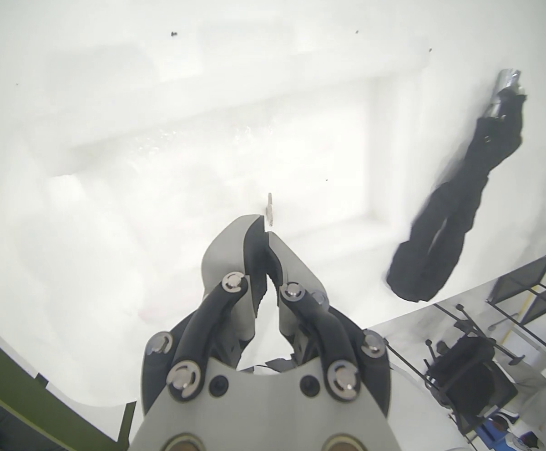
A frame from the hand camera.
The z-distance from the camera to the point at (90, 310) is 7.8 inches.
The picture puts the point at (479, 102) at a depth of 8.7 inches.
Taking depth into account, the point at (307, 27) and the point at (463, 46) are 6.3 inches apart.
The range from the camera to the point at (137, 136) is 6.1 inches.
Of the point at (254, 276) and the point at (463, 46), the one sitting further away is the point at (463, 46).
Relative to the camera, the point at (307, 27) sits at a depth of 6.1 inches.
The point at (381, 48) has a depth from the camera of 6.9 inches.
